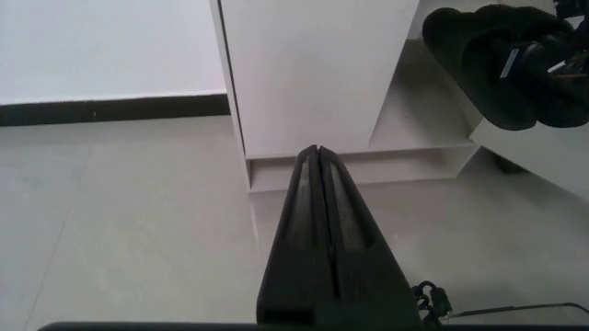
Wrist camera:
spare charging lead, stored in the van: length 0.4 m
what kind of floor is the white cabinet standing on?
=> It's standing on a pale, shiny tiled floor.
Check which of the spot at column 511, row 176 and the spot seen at column 502, row 55 is farther from the camera. Tell me briefly.
=> It's the spot at column 511, row 176.
From where this photo was taken, how far away is the spot at column 51, row 183? Tell me briefly.
=> About 620 millimeters.
Now determine: the spot at column 399, row 143 or the spot at column 63, row 160, which is farther from the camera? Tell me briefly.
=> My answer is the spot at column 63, row 160.
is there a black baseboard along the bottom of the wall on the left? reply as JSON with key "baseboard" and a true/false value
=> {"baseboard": true}
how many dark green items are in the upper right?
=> one or two, they overlap too much to be sure
Give me the range from the camera to the spot at column 532, row 113. Tell me briefly.
=> Estimated at 316 millimeters.
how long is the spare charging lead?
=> The spare charging lead is 0.4 m long.
